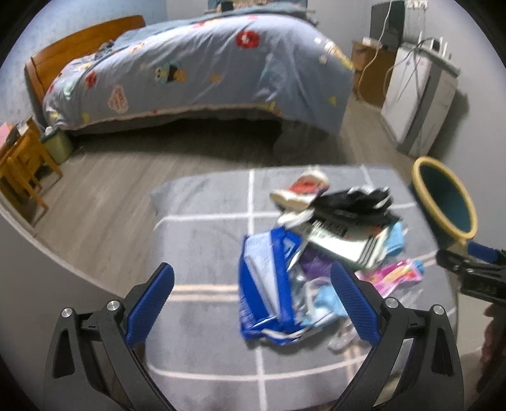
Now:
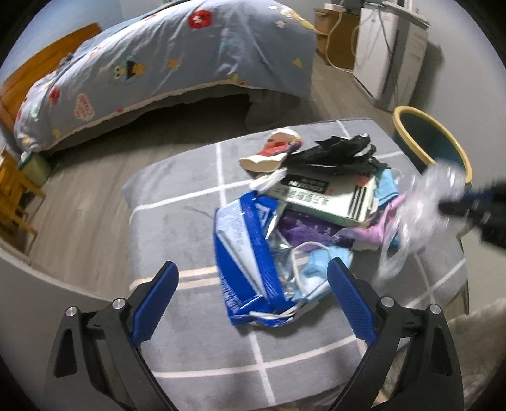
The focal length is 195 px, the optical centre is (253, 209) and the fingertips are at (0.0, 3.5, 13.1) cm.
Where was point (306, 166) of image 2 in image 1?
[331, 212]
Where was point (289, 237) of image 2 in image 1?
[306, 271]
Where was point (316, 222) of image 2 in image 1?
[331, 261]
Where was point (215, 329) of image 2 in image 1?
[225, 340]
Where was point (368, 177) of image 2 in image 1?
[382, 228]
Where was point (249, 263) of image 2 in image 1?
[270, 288]
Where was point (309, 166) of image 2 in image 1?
[333, 213]
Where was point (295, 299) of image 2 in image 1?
[303, 324]
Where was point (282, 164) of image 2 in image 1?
[310, 206]
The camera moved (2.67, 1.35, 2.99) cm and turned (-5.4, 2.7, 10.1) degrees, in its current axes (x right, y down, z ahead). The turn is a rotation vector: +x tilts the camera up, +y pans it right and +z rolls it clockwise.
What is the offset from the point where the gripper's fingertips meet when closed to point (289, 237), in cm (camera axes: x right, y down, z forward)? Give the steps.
Same point in image 1: (306, 271)
Lens distortion: too large to triangulate
Depth by eye: about 22.0 cm
Right of the camera = (x - centre x) * depth / focal length = (289 - 253) * 22.0 / 195 = 4.1 cm
Down from the camera = (y - centre y) * depth / focal length = (237 - 209) * 22.0 / 195 = 3.2 cm
Offset = (right, down, depth) - fingertips = (4.1, 3.2, 22.0) - (0.0, 3.5, 13.1) = (4.1, -0.3, 8.9) cm
Between the fingers? no
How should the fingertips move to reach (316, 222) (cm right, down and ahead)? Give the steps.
Same point in image 1: (331, 261)
Lens distortion: small
Without the rotation = (331, 261) rotated by (5.4, -2.7, -10.1) degrees = (325, 228)
Disparity in x = 325 - 316 = 9 px, too small to triangulate
Depth by eye: about 21.6 cm
Right of the camera: about 7.2 cm
Down from the camera: about 1.5 cm
Offset = (right, down, depth) - fingertips = (7.2, 1.5, 21.6) - (0.0, 3.5, 13.1) = (7.2, -2.0, 8.5) cm
Between the fingers? no
